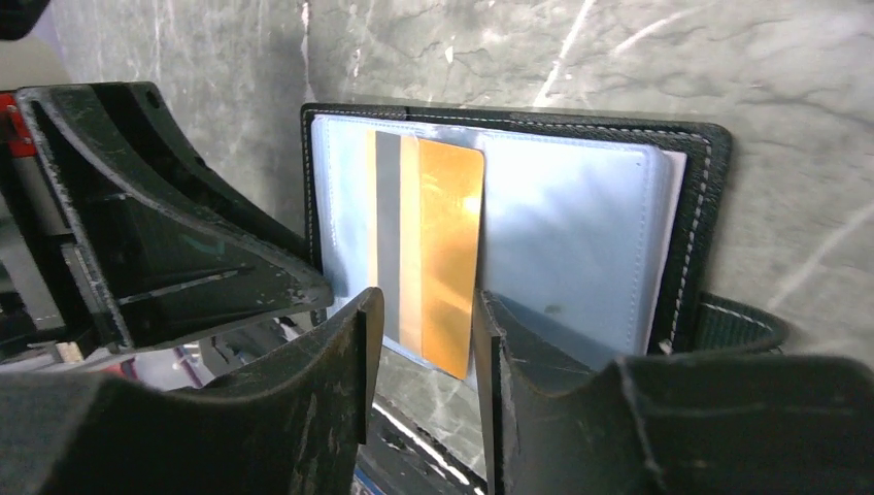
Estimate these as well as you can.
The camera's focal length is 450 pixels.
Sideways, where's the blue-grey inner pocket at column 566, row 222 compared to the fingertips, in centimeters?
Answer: right by 4.0 cm
